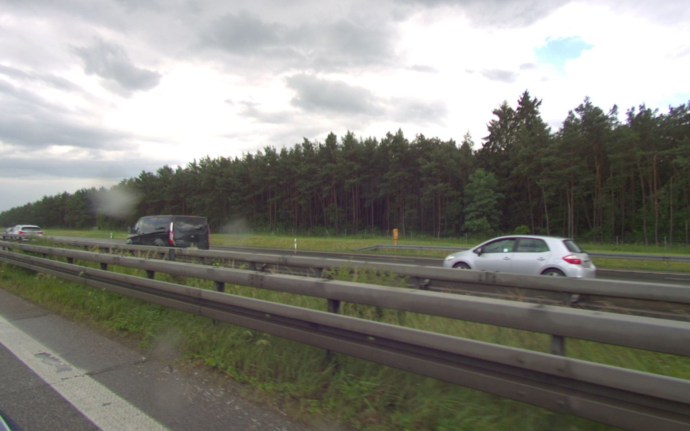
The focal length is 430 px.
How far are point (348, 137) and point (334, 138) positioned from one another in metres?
6.28

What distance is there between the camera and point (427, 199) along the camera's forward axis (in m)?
52.4

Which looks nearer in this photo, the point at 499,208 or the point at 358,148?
the point at 499,208

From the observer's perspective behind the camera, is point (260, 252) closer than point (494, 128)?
Yes

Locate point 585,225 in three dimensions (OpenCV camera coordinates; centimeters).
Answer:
(2861, 118, 5117)

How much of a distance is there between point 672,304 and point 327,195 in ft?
221

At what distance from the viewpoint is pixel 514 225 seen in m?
53.4

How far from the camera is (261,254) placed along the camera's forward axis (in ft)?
27.8

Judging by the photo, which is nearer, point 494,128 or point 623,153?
point 623,153

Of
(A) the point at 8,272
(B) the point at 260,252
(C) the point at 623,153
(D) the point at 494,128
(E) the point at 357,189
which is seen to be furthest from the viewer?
(E) the point at 357,189

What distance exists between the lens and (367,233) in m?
63.7

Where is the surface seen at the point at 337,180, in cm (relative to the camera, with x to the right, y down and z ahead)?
(-104, -468, 5965)

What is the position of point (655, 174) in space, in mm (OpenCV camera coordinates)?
(28188, -3638, 38835)

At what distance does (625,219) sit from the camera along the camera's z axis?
4481 cm

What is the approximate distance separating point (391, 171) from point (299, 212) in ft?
69.2

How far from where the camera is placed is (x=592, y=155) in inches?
1833

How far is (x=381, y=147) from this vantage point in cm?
5906

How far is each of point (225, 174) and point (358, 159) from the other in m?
30.5

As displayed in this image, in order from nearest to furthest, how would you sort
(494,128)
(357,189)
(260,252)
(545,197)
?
(260,252) → (545,197) → (494,128) → (357,189)

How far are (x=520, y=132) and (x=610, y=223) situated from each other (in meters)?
18.9

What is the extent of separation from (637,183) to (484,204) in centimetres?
1605

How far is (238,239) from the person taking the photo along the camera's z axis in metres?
16.3

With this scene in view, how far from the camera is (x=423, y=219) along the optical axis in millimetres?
57735
